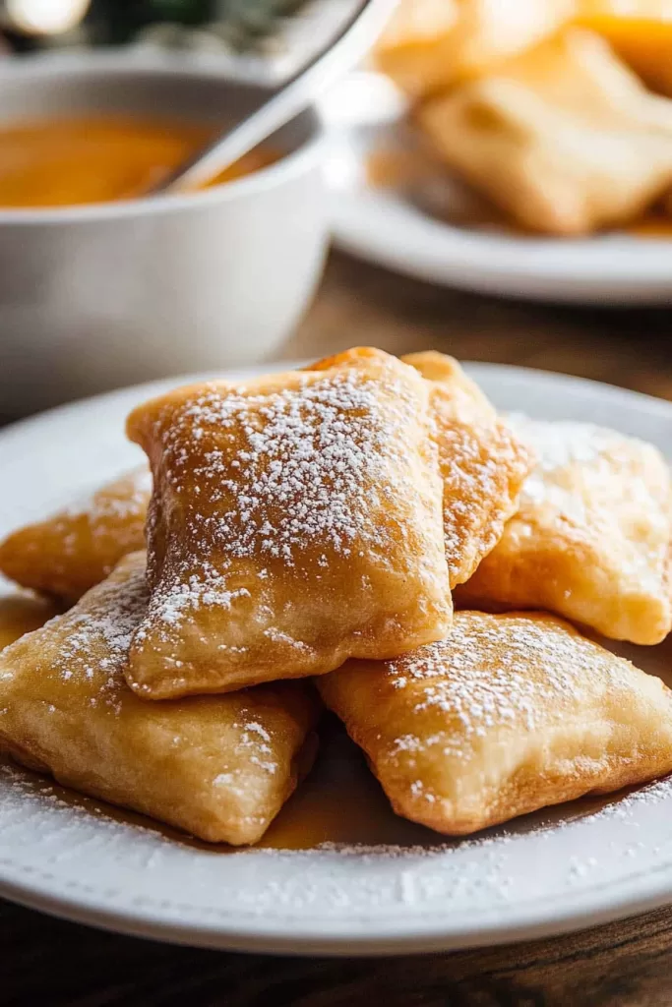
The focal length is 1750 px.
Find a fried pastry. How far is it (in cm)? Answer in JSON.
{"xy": [290, 528], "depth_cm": 39.2}
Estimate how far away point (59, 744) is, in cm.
38.5
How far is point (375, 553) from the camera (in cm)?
38.7
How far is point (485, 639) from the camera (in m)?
0.40
